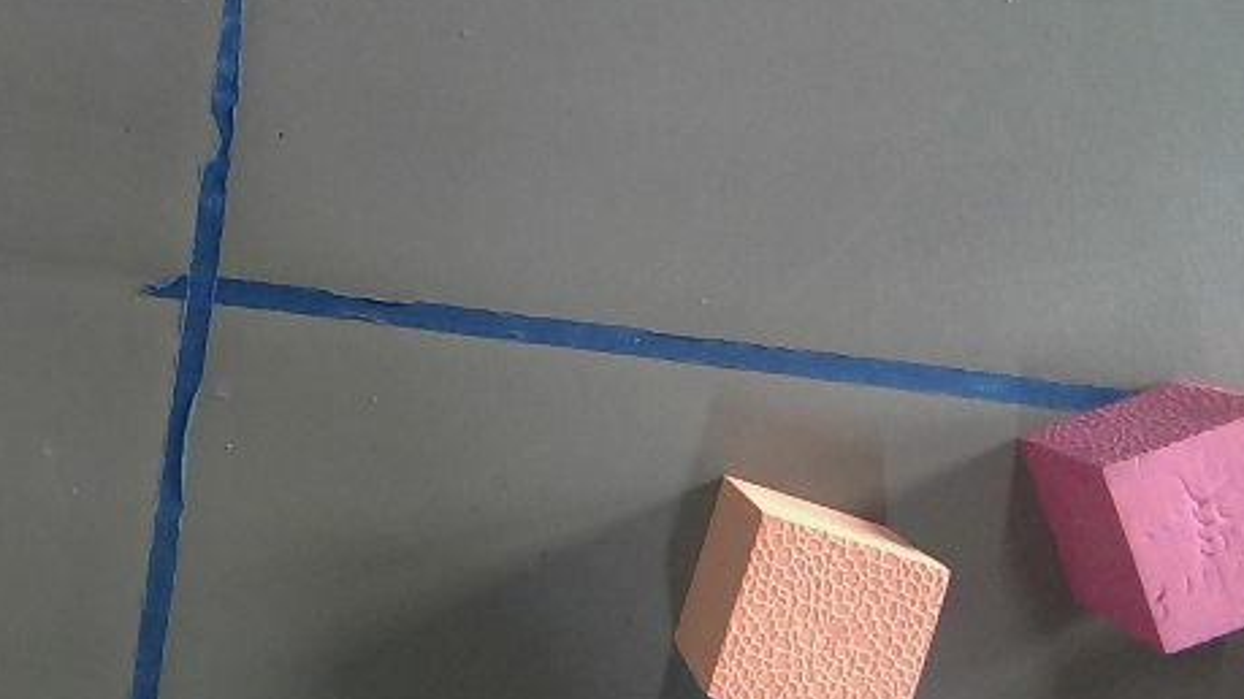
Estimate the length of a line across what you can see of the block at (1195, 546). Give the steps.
True span ≈ 7.9 cm
Endpoints: (1141, 396), (1227, 632)
Span in the image = √((1227 - 1141)² + (632 - 396)²) = 251 px
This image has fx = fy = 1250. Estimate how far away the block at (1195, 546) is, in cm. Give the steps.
Depth = focal length · true span / span in the image = 1250 · 7.9 / 251 = 39.3 cm
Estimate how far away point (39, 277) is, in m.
0.44
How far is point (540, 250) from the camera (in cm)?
44.1
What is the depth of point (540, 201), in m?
0.44
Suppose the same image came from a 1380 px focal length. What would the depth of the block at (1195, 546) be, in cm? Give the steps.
Depth = focal length · true span / span in the image = 1380 · 7.9 / 251 = 43.4 cm
